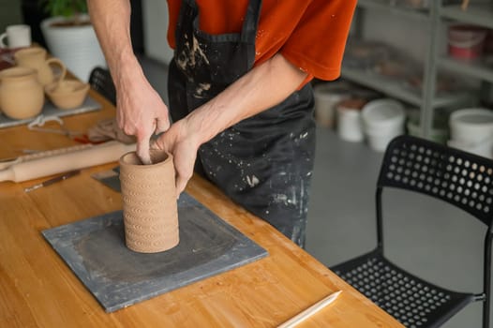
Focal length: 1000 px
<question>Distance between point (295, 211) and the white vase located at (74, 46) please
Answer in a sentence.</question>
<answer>The actual distance between point (295, 211) and the white vase located at (74, 46) is close to 2.05 m.</answer>
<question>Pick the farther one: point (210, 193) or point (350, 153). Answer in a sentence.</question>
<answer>As for point (210, 193) and point (350, 153), the farther away is point (350, 153).</answer>
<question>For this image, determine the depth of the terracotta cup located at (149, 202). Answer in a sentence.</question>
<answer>In this image, the depth of the terracotta cup located at (149, 202) is roughly 1.49 m.</answer>
